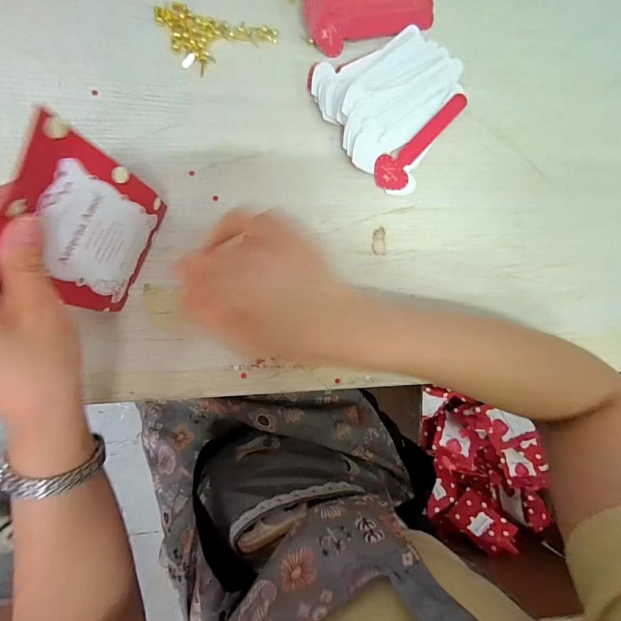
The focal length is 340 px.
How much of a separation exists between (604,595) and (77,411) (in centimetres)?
31.4

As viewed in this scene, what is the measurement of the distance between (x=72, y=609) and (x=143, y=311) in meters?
0.203

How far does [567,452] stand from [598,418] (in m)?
0.032

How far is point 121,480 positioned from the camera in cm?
94.7

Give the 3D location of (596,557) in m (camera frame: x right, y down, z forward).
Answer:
(0.155, 0.134, 0.186)

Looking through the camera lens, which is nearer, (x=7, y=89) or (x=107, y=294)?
(x=107, y=294)

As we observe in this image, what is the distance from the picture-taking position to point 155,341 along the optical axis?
0.285 metres

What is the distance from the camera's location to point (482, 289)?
1.074 feet

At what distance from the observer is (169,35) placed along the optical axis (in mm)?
301

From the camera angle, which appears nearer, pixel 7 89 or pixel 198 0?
pixel 7 89

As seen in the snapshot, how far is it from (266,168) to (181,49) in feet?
0.415

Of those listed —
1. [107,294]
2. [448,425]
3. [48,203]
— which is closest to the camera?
[48,203]

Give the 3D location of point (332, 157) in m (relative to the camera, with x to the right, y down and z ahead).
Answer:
(0.021, -0.140, 0.316)

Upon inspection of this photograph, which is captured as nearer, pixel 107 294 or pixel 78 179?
pixel 78 179

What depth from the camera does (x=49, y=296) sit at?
19.1 cm

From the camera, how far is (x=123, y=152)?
0.289m

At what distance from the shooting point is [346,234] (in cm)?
31.3

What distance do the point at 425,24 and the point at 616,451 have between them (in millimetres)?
399

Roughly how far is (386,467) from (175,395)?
26.3cm

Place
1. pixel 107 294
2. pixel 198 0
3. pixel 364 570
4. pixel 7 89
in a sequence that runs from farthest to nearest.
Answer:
pixel 198 0
pixel 7 89
pixel 107 294
pixel 364 570

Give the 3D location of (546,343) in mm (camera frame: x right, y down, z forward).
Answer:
(187, 26, 273)

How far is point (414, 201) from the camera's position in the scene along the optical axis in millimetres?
325

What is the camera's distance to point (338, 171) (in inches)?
12.46
